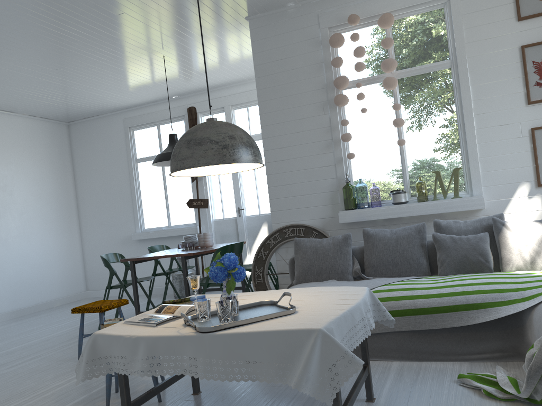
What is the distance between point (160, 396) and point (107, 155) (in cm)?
698

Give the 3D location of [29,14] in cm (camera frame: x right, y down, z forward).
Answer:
(-255, -209, 497)

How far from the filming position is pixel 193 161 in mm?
2689

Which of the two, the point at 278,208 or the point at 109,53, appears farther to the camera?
the point at 109,53

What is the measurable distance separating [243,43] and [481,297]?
4.62 meters

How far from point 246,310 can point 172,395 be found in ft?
4.10

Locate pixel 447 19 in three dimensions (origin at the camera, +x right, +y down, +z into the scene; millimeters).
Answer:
(1844, -2010, 4901)

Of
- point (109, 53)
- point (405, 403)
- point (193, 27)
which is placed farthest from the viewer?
point (109, 53)

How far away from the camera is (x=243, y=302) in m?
3.13

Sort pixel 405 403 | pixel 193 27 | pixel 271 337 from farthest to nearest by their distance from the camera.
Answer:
pixel 193 27 → pixel 405 403 → pixel 271 337

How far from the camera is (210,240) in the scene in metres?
6.35

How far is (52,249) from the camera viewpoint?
29.8 ft

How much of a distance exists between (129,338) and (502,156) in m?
3.98

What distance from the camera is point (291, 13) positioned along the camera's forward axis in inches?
216

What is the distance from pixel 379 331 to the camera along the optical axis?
3.76 m

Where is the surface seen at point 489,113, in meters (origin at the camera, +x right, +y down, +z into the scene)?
(2.21, -0.99, 4.75)

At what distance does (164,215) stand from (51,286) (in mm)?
2522

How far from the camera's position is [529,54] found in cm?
458

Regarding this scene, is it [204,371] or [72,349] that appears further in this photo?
[72,349]

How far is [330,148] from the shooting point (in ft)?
17.6

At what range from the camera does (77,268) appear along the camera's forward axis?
31.5ft

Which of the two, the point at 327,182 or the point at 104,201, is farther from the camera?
the point at 104,201

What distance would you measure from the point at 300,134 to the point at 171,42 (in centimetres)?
221
